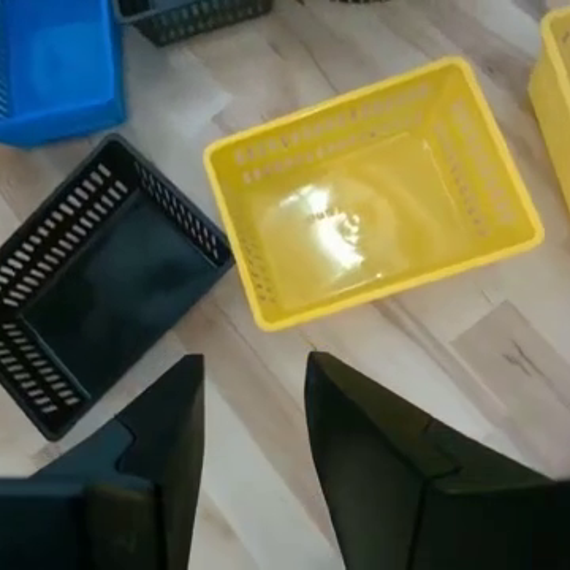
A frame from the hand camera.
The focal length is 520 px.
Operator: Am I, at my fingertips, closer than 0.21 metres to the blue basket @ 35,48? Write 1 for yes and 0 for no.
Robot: 0
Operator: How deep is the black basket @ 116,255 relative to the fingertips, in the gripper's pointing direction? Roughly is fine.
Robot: 0.25 metres
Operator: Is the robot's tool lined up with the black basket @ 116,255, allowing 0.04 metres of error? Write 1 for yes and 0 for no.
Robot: 0
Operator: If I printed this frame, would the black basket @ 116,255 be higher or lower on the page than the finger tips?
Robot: higher
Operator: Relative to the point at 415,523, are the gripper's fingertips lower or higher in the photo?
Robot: higher
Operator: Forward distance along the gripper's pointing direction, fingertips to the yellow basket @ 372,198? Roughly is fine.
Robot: 0.24 metres
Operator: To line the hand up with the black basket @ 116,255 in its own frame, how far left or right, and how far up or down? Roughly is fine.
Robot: 0.08 metres to the left; 0.05 metres down
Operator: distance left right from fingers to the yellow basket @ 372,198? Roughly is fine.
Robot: 0.09 metres to the right
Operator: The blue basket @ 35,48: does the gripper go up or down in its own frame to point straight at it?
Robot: up
